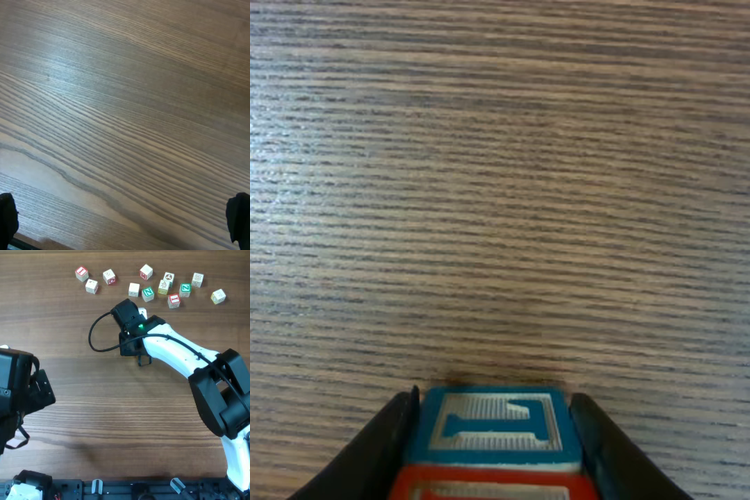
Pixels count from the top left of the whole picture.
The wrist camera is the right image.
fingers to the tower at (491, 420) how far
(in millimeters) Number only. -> 10
